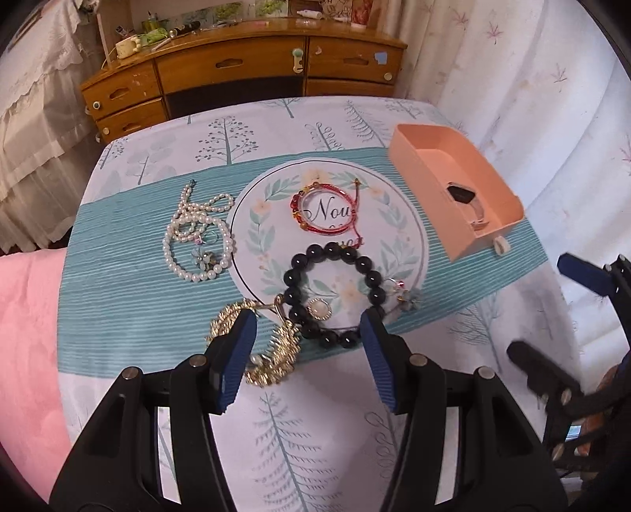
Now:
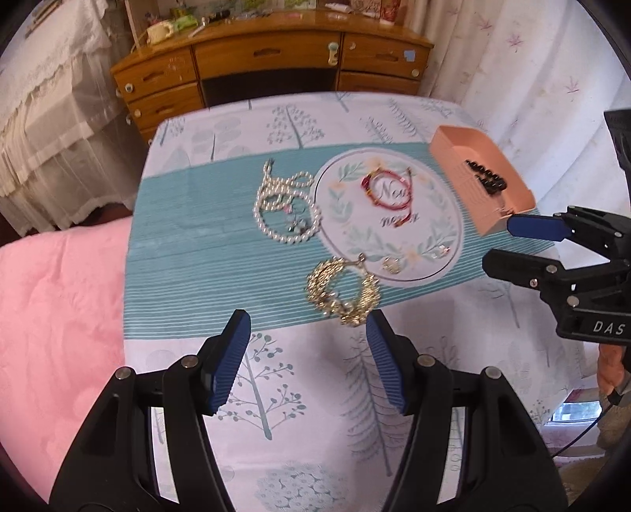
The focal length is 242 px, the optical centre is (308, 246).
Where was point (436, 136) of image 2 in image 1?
[394, 137]
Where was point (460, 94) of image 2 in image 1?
[436, 95]
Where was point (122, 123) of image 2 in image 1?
[92, 141]
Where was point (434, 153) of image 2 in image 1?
[392, 158]
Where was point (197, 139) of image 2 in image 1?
[132, 160]
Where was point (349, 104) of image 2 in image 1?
[296, 109]
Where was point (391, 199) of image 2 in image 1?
[328, 220]
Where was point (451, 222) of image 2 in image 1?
[411, 245]
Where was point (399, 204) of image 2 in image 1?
[338, 227]
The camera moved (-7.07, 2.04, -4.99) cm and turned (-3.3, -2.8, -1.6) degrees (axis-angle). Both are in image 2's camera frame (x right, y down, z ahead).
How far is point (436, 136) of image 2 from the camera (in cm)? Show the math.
Same point in image 1: (394, 137)
Lens distortion: too large to triangulate
Depth by eye ≈ 30.5 cm
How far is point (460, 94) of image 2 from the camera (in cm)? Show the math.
Same point in image 1: (436, 95)
Lens distortion: too large to triangulate
Depth by eye ≈ 57.6 cm
